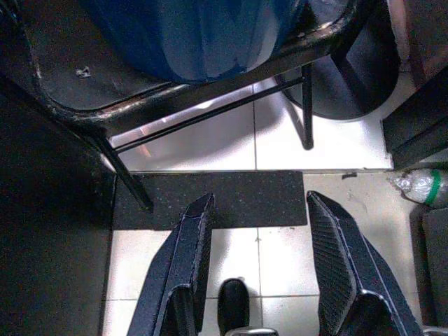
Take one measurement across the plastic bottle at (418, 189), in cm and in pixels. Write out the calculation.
Physical span ≈ 7.8 cm
Edges: (418, 169), (418, 202)
Span in the image = 202 − 169 = 33 px
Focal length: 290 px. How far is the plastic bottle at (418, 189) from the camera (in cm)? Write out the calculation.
Depth = focal length × physical span ÷ span in the image = 290 × 7.8 ÷ 33 = 68.5 cm
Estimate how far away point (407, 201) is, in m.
0.69
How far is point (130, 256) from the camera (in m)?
0.65
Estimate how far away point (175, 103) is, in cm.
32.9
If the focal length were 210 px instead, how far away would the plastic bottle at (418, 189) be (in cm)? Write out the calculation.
Depth = focal length × physical span ÷ span in the image = 210 × 7.8 ÷ 33 = 49.6 cm
